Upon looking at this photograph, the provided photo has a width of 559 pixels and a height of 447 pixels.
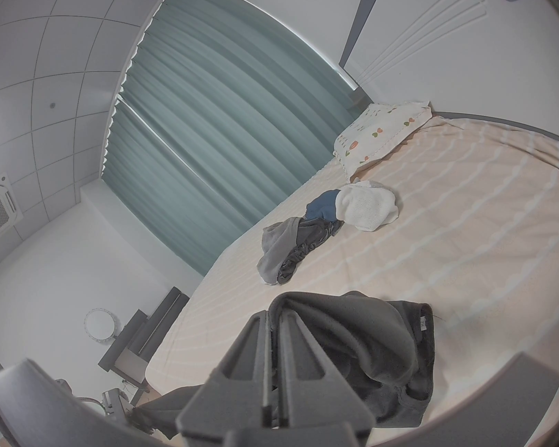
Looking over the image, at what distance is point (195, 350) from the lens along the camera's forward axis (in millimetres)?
618

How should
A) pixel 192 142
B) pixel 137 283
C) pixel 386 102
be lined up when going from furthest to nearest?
pixel 137 283
pixel 192 142
pixel 386 102

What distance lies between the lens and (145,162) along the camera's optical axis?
194.1cm

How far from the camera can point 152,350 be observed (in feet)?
5.763

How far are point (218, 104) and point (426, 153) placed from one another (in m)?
1.712

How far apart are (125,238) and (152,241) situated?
1.494 ft

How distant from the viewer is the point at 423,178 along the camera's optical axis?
14.75 inches

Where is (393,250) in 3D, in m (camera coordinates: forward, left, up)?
(0.321, -0.228, -0.055)

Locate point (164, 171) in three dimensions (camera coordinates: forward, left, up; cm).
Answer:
(196.7, 146.9, 65.9)

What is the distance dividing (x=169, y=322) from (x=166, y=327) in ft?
0.287

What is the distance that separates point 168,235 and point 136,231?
0.593 meters

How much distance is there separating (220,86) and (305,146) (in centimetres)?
98.9

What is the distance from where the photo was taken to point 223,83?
4.351 feet

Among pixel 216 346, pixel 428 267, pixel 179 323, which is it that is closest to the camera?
pixel 428 267

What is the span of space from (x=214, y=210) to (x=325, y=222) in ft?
6.050

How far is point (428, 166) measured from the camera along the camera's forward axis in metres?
0.382

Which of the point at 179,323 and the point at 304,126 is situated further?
the point at 304,126

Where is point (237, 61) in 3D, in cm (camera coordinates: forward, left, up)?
(120.2, 35.7, 143.7)

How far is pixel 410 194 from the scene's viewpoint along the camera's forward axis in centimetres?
38.2

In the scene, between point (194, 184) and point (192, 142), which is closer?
point (192, 142)

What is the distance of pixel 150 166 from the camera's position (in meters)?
1.961

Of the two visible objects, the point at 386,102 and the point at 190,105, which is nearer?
the point at 386,102

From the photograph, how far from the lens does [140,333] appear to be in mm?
1777
